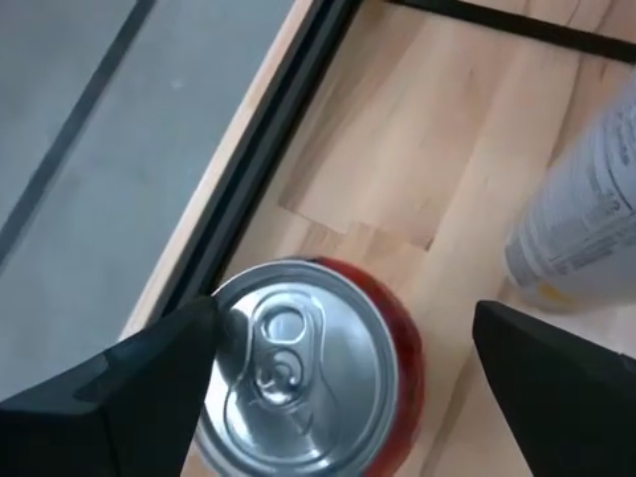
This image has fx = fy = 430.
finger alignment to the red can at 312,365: 0.9 cm to the left; 0.3 cm down.
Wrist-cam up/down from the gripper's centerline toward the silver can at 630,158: Up.
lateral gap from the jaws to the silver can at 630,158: 5.5 cm to the right.
